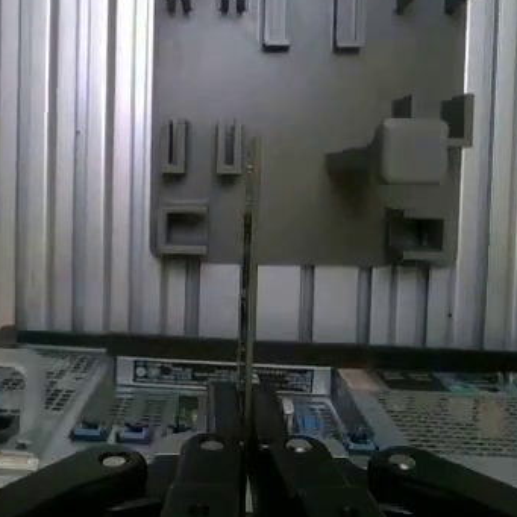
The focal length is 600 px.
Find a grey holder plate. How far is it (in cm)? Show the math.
Location: (316, 46)
Endpoints: (153, 101), (470, 102)
Size in pixels = √((470 − 153)² + (102 − 101)²) = 317 px
Real size ≈ 20.1 cm
Distance from the camera = focal length × real size ÷ size in pixels = 600 × 20.1 ÷ 317 = 38.0 cm
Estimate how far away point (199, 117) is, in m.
0.402
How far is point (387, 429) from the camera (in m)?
0.291
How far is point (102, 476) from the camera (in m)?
0.094
